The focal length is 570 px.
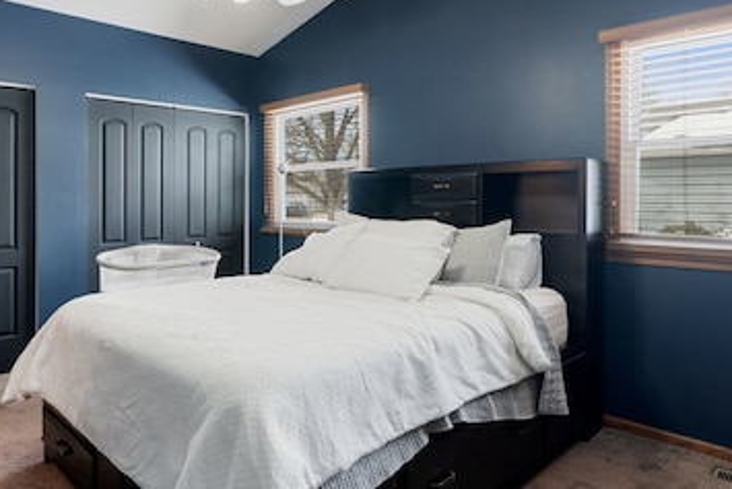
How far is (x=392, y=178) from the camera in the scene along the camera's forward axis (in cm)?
375

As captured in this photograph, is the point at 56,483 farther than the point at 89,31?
No

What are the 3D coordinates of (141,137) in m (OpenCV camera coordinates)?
(-1.77, -0.84, 4.21)

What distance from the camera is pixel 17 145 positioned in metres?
3.59

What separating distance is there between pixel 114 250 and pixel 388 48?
8.22 ft

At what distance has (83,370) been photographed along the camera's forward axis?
200 cm

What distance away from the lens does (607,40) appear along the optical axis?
9.81ft

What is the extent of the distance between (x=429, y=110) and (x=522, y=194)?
2.94 feet

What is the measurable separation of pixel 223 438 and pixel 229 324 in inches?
26.1

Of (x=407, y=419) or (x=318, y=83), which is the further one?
(x=318, y=83)

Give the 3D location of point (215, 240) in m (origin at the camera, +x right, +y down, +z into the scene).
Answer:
(-1.32, -0.04, 4.80)

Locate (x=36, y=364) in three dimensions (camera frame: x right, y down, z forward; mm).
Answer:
(-1404, 504, 2303)

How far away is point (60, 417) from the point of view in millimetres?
2300

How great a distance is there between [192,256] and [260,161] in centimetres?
117

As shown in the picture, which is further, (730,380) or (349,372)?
(730,380)

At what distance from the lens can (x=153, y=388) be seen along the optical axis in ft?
5.40

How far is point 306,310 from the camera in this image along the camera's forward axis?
2.28 meters

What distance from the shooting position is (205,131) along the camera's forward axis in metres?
4.63

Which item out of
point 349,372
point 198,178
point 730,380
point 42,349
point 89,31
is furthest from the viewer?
point 198,178

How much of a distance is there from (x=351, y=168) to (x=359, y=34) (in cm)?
100

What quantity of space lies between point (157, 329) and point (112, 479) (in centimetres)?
54

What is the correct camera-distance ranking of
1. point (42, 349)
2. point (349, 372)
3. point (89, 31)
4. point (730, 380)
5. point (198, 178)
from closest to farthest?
1. point (349, 372)
2. point (42, 349)
3. point (730, 380)
4. point (89, 31)
5. point (198, 178)

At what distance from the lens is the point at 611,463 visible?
2.78 m
